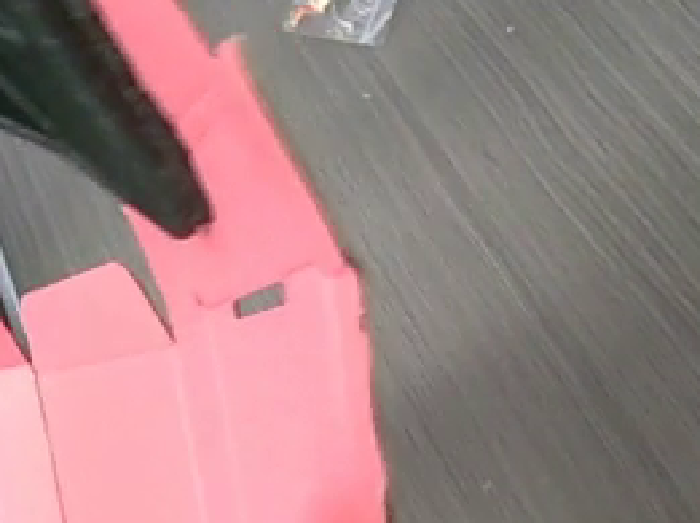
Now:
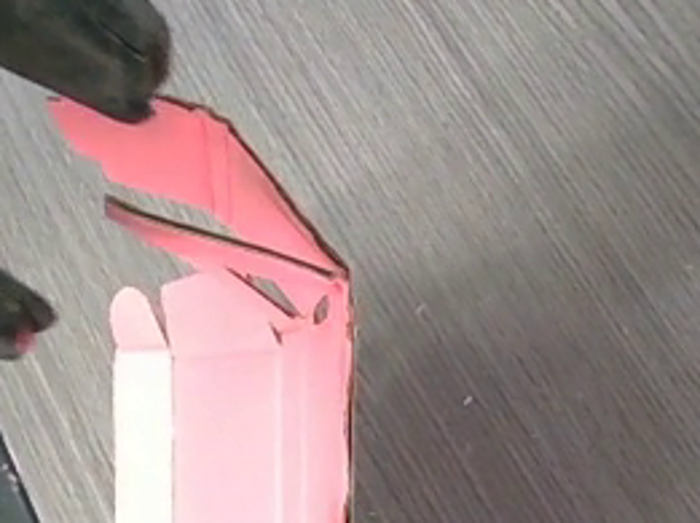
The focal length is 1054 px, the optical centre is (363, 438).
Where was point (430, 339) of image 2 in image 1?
[493, 510]
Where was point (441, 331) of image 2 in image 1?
[502, 504]
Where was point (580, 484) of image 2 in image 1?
out of view
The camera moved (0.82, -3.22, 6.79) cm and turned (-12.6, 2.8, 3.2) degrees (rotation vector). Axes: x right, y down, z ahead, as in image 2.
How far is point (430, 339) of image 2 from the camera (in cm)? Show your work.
Same point in image 1: (493, 510)
Lens distortion: small
Corrected for the turn = (493, 510) rotated by (12.6, -2.8, -3.2) degrees = (439, 271)
Parallax in y = 271 - 339 = -68 px
Pixels from centre = 271 - 438 = -167 px
Depth = (focal length * move down - pixels from centre * move ahead) / parallax = (1054 * (-3.22) - (-167) * 6.79) / (-68) = (-3393.88 - (-1133.93)) / (-68) = -2259.95 / (-68) = 33.2 cm
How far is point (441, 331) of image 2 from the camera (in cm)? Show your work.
Same point in image 1: (502, 504)
Lens distortion: small
Corrected for the turn = (502, 504) rotated by (12.6, -2.8, -3.2) degrees = (448, 265)
Parallax in y = 265 - 331 = -66 px
Pixels from centre = 265 - 438 = -173 px
Depth = (focal length * move down - pixels from centre * move ahead) / parallax = (1054 * (-3.22) - (-173) * 6.79) / (-66) = (-3393.88 - (-1174.67)) / (-66) = -2219.21 / (-66) = 33.6 cm
